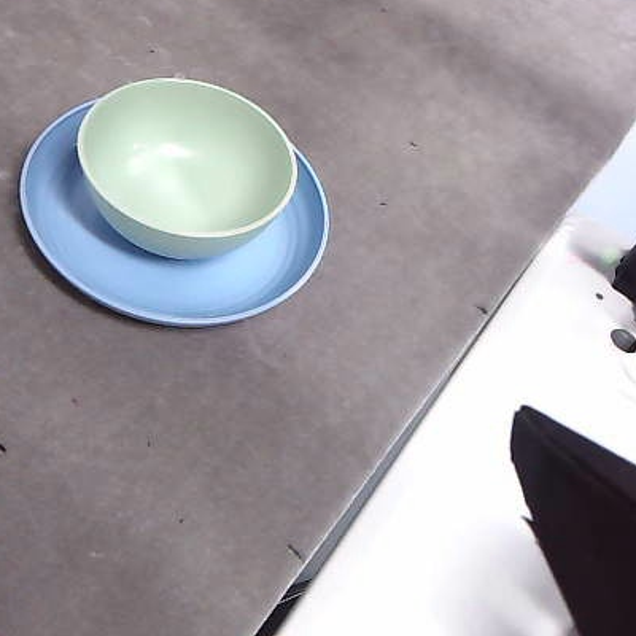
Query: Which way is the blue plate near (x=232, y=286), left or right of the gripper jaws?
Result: Left, no doubt.
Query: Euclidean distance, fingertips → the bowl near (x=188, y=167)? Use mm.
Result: roughly 394 mm
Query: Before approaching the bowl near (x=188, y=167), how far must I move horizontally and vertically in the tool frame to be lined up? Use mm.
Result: The sideways and vertical offset from the gripper's axis to the bowl near (x=188, y=167) is 42 mm left and 47 mm down.
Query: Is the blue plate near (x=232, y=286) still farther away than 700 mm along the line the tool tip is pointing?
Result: No.
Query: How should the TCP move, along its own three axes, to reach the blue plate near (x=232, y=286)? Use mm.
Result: Go 10 mm left, 105 mm down and 313 mm forward.
